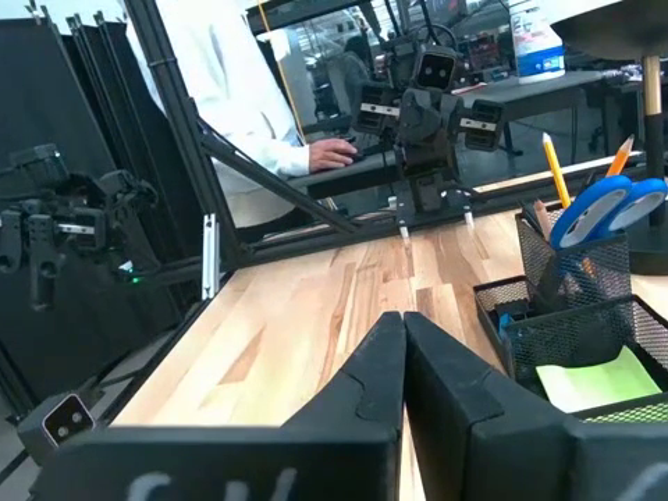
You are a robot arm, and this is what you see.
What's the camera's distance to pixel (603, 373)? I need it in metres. ~0.320 metres
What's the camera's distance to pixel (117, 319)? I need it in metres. ~2.439 metres
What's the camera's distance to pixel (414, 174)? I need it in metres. ~0.711 metres
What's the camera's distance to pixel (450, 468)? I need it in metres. ~0.067 metres
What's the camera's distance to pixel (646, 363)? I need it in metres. ~0.316 metres
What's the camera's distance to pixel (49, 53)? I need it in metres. ~2.162 metres
